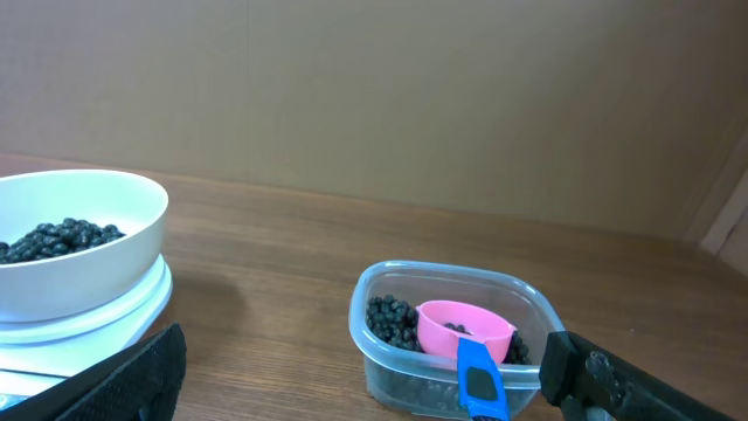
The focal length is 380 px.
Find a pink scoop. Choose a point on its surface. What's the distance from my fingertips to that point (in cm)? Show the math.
Where the fingertips would meet: at (369, 348), depth ≈ 9.5 cm
Pink scoop: at (479, 321), depth ≈ 32.6 cm
Ahead = object depth − fingertip depth = 32.6 − 9.5 = 23.1 cm
Right of the fingertips ≈ 9.5 cm
Down from the fingertips ≈ 6.1 cm
Straight-line distance = √(ahead² + right² + down²) = √(23.1² + 9.5² + 6.1²) = 25.7 cm
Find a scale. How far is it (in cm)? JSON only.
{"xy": [53, 349], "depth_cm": 27.2}
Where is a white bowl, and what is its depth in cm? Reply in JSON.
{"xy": [53, 288], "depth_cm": 25.1}
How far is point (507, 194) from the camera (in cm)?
62.4
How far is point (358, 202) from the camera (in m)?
0.618
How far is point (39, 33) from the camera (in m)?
0.558
